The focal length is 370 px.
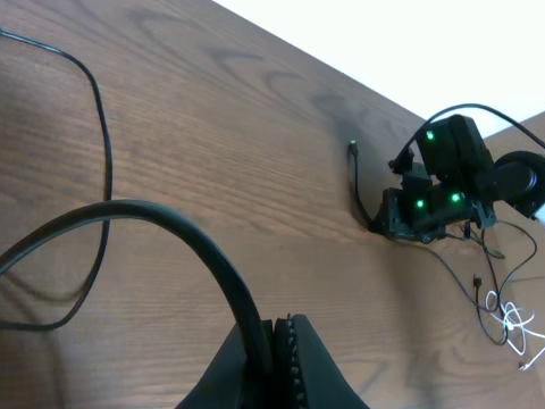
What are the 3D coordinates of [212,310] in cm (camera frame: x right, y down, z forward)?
(-6.3, 11.3, 39.1)

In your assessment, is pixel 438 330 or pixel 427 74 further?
pixel 427 74

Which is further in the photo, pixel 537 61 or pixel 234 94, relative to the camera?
pixel 537 61

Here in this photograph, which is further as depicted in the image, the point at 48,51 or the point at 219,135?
the point at 219,135

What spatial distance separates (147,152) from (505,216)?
3.264 feet

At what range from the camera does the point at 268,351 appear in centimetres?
7.9

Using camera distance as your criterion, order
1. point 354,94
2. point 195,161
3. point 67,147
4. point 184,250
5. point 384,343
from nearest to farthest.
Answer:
point 67,147 → point 184,250 → point 195,161 → point 384,343 → point 354,94

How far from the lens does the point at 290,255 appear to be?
0.489 m

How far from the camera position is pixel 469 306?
0.786 metres

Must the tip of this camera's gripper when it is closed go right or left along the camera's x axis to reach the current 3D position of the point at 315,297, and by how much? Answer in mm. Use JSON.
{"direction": "right", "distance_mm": 58}

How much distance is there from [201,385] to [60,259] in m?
0.303

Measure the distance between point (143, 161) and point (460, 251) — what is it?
2.433ft

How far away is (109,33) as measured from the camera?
0.417 m

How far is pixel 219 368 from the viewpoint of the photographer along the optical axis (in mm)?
67

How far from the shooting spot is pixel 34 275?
0.298 metres

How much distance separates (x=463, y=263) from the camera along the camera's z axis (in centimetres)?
83.2

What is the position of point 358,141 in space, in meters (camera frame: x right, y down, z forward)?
(0.162, -0.119, 0.698)

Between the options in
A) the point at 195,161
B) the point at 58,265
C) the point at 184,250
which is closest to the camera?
the point at 58,265

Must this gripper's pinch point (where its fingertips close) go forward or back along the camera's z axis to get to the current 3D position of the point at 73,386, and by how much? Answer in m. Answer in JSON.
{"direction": "forward", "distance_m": 0.196}

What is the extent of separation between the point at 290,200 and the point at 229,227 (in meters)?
0.117

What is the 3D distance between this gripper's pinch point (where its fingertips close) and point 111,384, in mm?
279

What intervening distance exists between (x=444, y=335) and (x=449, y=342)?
1.6 centimetres

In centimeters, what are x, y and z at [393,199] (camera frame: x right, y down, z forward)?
(17.5, -0.7, 53.2)

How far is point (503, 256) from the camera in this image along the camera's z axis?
3.285ft

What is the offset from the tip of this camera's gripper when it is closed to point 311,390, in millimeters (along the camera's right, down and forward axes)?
(7, -3, -35)

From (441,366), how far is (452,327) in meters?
0.098

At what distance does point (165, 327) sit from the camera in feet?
1.157
